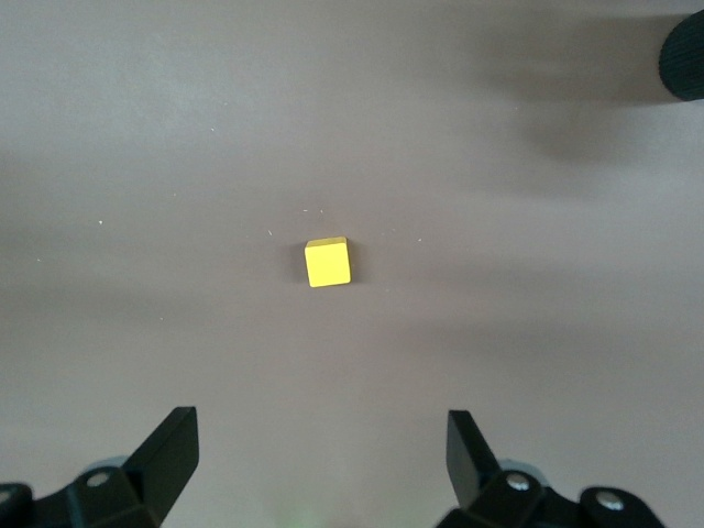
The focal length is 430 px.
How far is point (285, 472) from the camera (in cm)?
63.7
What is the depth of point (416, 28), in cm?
49.3
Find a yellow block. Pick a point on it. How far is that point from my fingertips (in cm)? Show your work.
Where the fingertips would meet: at (326, 420), depth ≈ 16.4 cm
Yellow block: at (326, 253), depth ≈ 50.6 cm
Ahead = object depth − fingertip depth = 50.6 − 16.4 = 34.2 cm
Right of the fingertips ≈ -2.3 cm
Down from the fingertips ≈ -7.4 cm
Total distance = √(ahead² + right² + down²) = √(34.2² + (-2.3)² + (-7.4)²) = 35.1 cm
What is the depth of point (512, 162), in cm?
52.7
